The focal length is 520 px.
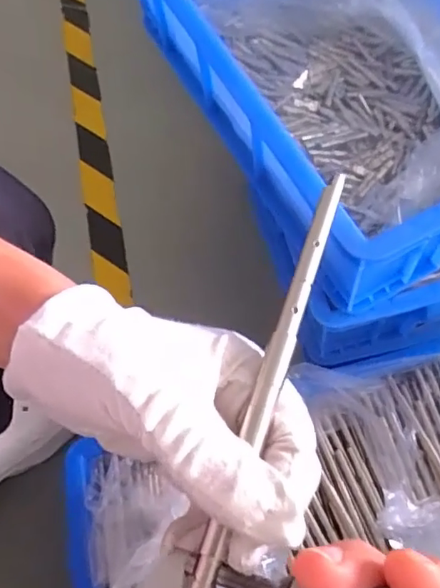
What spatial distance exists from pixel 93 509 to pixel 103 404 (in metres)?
0.34

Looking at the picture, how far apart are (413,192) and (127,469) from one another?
1.139ft

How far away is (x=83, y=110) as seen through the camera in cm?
83.7

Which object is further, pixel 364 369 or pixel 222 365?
pixel 364 369

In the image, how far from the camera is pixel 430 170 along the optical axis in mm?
406

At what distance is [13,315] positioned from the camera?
21.5 centimetres

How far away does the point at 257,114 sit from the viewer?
1.227ft

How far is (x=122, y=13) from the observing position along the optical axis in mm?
1032

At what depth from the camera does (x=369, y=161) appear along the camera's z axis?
1.439ft

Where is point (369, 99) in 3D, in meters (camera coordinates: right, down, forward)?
(0.138, -0.177, 0.468)

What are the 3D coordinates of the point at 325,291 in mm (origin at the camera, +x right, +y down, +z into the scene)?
(86, -1, 411)

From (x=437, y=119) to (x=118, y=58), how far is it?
0.81 m

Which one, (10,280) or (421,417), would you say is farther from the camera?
(421,417)

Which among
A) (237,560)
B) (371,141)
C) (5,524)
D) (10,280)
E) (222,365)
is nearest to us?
(237,560)

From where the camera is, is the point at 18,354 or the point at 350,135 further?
the point at 350,135

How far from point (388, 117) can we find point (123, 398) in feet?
1.29

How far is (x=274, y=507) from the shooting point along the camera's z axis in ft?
0.48

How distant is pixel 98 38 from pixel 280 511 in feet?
3.70

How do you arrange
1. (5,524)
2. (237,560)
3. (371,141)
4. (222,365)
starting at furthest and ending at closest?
(5,524) → (371,141) → (222,365) → (237,560)

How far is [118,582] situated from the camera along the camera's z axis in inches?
16.09

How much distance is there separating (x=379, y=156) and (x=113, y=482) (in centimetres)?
37.1

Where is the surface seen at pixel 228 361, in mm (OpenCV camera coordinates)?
(4, 24, 186)

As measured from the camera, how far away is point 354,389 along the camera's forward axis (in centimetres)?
50.0
